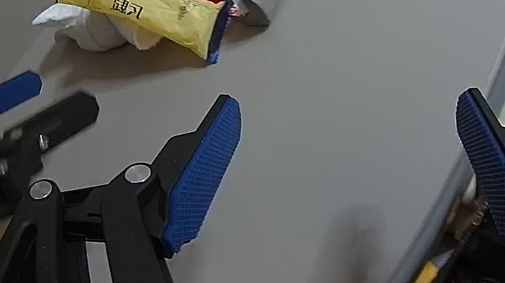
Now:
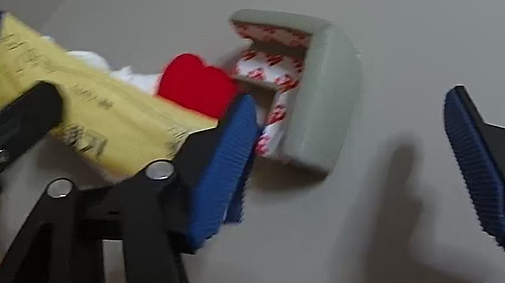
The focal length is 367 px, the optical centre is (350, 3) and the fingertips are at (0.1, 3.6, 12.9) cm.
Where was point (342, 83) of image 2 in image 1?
out of view
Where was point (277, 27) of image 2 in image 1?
out of view
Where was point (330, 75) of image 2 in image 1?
out of view
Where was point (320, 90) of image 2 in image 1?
out of view
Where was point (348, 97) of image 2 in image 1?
out of view
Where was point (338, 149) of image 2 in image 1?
[274, 10]
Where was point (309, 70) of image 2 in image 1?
out of view
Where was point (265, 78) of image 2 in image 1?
out of view
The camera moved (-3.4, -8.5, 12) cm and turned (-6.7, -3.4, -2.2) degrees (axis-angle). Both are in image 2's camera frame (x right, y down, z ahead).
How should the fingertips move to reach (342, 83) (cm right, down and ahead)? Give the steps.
Match in image 1: out of view, so can't triangulate
Estimated depth ≈ 13.8 cm
Right of the camera = (x − centre x) × depth / focal length = (342 − 350) × 13.8 / 367 = -0.3 cm
Down from the camera = (y − centre y) × depth / focal length = (83 − 3) × 13.8 / 367 = 3.0 cm
From the fingertips = (right, down, depth) − fingertips = (-0.3, 3.0, 13.8) − (0.1, 3.6, 12.9) = (-0.4, -0.6, 0.9) cm
Would the fingertips close on that exact spot? maybe
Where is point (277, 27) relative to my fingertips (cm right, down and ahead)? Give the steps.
Match in image 1: out of view, so can't triangulate
Estimated depth ≈ 15.1 cm
Right of the camera = (x − centre x) × depth / focal length = (277 − 350) × 15.1 / 367 = -3.0 cm
Down from the camera = (y − centre y) × depth / focal length = (27 − 3) × 15.1 / 367 = 1.0 cm
From the fingertips = (right, down, depth) − fingertips = (-3.0, 1.0, 15.1) − (0.1, 3.6, 12.9) = (-3.1, -2.6, 2.2) cm
Would the fingertips close on that exact spot? no
